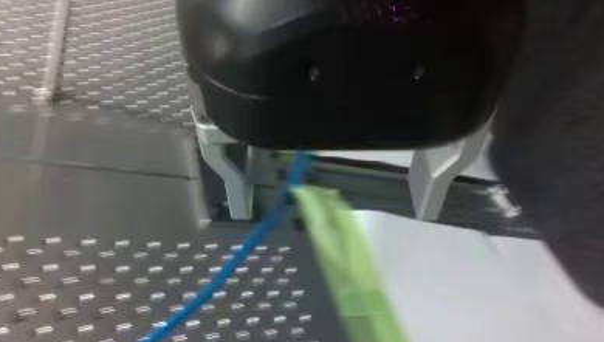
- Of the surface at (x=468, y=188) and the surface at (x=155, y=67), which sits deeper in the scene? Reply in plain English.
- Between the surface at (x=468, y=188) and the surface at (x=155, y=67), the object deeper in the scene is the surface at (x=468, y=188).
- How much distance separates the camera from the surface at (x=587, y=79)? Round it. Reply in plain English.
- The distance between the camera and the surface at (x=587, y=79) comes out to 54 centimetres.
- For this image, determine the depth of the surface at (x=0, y=339). Round it. Reply in plain English.
- The depth of the surface at (x=0, y=339) is 23 centimetres.
- How much distance separates the camera from the surface at (x=519, y=211)? Round it. Reply in plain English.
- The scene depth at the surface at (x=519, y=211) is 60 centimetres.
- When you look at this photo, can you tell me which of the two, the surface at (x=146, y=270) or the surface at (x=408, y=169), is positioned farther away from the camera that took it? Reply in plain English.
- Checking the surface at (x=146, y=270) against the surface at (x=408, y=169), the farther from the camera turns out to be the surface at (x=408, y=169).
